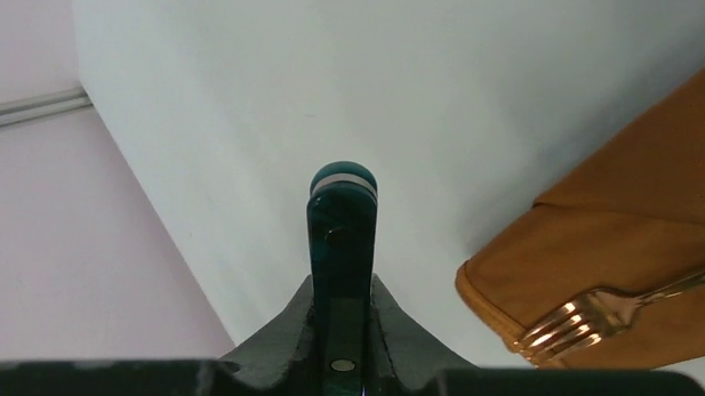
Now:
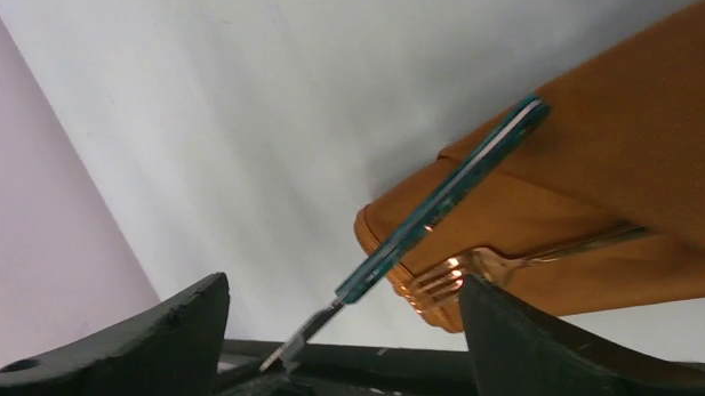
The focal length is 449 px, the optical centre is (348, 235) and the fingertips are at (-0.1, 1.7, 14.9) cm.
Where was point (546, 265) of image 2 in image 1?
[674, 298]
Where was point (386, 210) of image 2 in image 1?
[487, 264]
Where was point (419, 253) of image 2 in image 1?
[529, 304]
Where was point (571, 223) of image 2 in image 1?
[693, 252]
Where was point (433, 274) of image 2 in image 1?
[548, 323]
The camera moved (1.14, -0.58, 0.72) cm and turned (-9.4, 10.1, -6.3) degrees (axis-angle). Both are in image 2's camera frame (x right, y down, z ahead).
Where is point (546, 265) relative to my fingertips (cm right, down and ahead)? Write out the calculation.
Same point in image 1: (674, 298)
Lens distortion: too large to triangulate
Estimated depth ≈ 19.5 cm
Right of the camera = (x − centre x) × depth ÷ focal length = (546 − 348) × 19.5 ÷ 449 = 8.6 cm
Down from the camera = (y − centre y) × depth ÷ focal length = (265 − 235) × 19.5 ÷ 449 = 1.3 cm
Offset = (right, down, depth) − fingertips = (8.6, 1.3, 19.5) − (-0.1, 1.7, 14.9) = (8.7, -0.4, 4.6) cm
Would closing now pinch that exact spot? no
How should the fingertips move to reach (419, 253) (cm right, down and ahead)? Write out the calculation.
Same point in image 1: (529, 304)
Lens distortion: small, but there's too little parallax to triangulate reliably
Estimated depth ≈ 23.8 cm
Right of the camera = (x − centre x) × depth ÷ focal length = (419 − 348) × 23.8 ÷ 449 = 3.8 cm
Down from the camera = (y − centre y) × depth ÷ focal length = (253 − 235) × 23.8 ÷ 449 = 1.0 cm
Offset = (right, down, depth) − fingertips = (3.8, 1.0, 23.8) − (-0.1, 1.7, 14.9) = (3.9, -0.7, 8.9) cm
Would closing now pinch that exact spot? no
